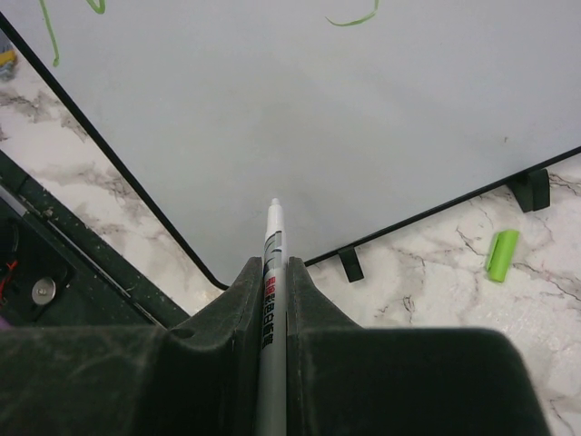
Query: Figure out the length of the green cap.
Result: approximately 4.2 cm
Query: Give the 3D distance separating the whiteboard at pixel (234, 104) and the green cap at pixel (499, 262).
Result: approximately 23.0 cm
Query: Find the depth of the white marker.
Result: approximately 8.4 cm
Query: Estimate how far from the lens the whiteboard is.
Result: approximately 22.5 cm
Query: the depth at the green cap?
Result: approximately 27.5 cm
